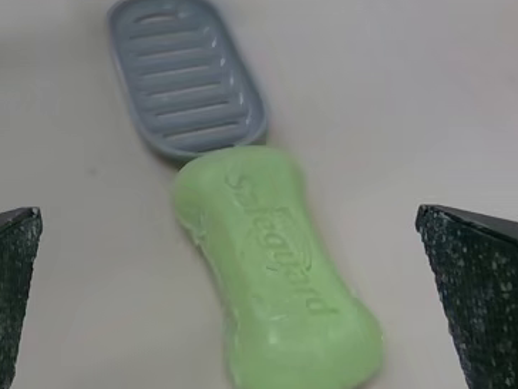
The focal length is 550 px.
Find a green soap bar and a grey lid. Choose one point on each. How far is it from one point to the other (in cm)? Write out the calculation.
Green soap bar: at (303, 339), depth ≈ 15.9 cm
Grey lid: at (195, 101), depth ≈ 23.0 cm
Offset in the image plane ≈ 8.5 cm
Depth offset = 23.0 − 15.9 = 7.1 cm
Distance = √(offset in the image plane² + depth offset²) = √(8.5² + 7.1²) = 11.1 cm
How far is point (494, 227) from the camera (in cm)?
8.2
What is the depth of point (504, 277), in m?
0.076
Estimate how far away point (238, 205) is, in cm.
17.8
